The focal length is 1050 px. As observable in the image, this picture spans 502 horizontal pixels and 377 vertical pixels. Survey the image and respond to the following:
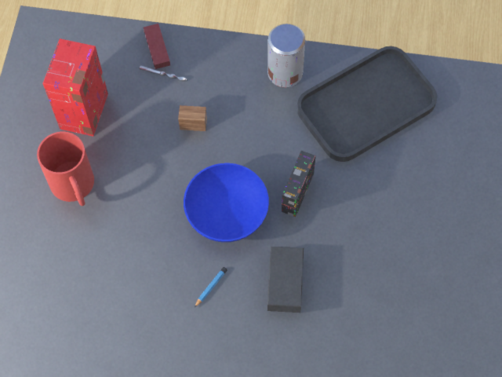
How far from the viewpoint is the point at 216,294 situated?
1783 millimetres

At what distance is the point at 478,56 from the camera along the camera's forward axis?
9.610 feet

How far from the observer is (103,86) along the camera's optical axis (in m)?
1.91

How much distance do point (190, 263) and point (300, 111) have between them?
1.137ft

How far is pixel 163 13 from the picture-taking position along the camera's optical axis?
9.832ft

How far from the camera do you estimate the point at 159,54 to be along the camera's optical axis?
1.96m

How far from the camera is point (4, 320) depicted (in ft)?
5.80

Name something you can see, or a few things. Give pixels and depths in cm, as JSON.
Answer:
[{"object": "block", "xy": [156, 46], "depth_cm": 197.1}, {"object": "box", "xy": [298, 183], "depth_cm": 178.6}]

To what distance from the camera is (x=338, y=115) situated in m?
1.92

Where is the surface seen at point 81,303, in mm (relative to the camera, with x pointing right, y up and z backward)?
(-289, -195, -1778)

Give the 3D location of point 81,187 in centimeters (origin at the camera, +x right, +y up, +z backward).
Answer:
(-29.5, 0.2, -182.5)

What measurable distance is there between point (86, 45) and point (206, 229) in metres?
0.38

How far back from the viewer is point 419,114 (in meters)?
1.90

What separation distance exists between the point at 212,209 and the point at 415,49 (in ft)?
4.23

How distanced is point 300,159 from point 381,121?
7.99 inches

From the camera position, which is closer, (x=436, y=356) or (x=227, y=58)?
(x=436, y=356)

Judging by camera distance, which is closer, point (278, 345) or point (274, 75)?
point (278, 345)

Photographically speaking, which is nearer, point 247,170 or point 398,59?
point 247,170
